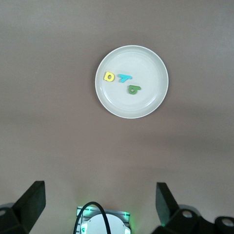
what is distance of the spot at pixel x=14, y=11 to the camera
(Unit: cm) Tell me briefly. The depth of the spot at pixel x=14, y=11 is 48.4 centimetres.
Which one's further back, the beige plate at x=145, y=61 or the spot at pixel x=202, y=205? Answer in a sentence. In terms of distance to the camera, between the beige plate at x=145, y=61 and the spot at pixel x=202, y=205 the larger belongs to the spot at pixel x=202, y=205.
Distance of the spot at pixel x=203, y=152 from the lens, in cm? Answer in a sentence. The estimated depth of the spot at pixel x=203, y=152 from the camera is 60.0 centimetres.
What's the range from the camera to the spot at pixel x=20, y=211, in cm? Answer in a sentence. The spot at pixel x=20, y=211 has a depth from the camera of 11.2 centimetres.
I'd like the distance from the camera to the spot at pixel x=211, y=22. (Unit: cm) Answer in a sentence. The estimated depth of the spot at pixel x=211, y=22 from the camera is 48.0 centimetres.
Camera distance of the spot at pixel x=169, y=164, in cm? Answer in a sentence. The depth at the spot at pixel x=169, y=164 is 61.7 centimetres.
Range to the spot at pixel x=24, y=170, in cm? Answer in a sentence. The estimated depth of the spot at pixel x=24, y=170 from the camera is 64.4 centimetres.
